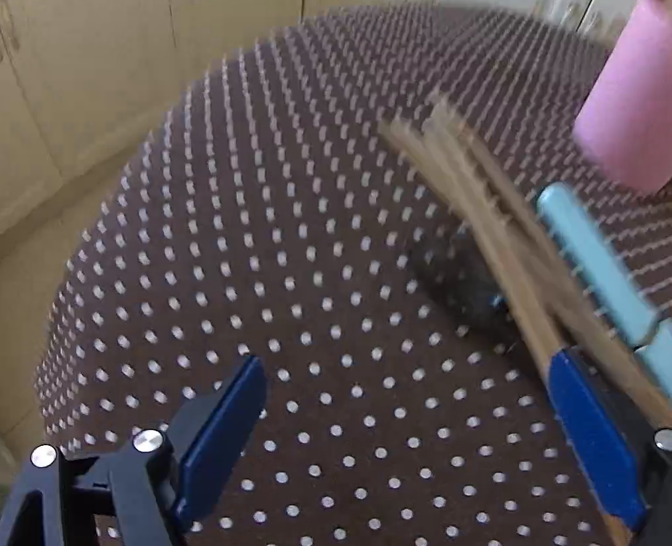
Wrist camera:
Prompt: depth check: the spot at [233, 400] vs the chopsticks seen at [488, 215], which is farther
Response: chopsticks seen at [488, 215]

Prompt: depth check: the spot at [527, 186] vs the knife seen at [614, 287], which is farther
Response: spot at [527, 186]

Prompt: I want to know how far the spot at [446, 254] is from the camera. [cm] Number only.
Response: 17.7

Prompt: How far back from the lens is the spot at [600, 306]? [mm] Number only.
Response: 163

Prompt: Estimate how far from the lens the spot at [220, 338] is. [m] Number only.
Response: 0.152

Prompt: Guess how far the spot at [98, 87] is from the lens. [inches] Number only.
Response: 32.8

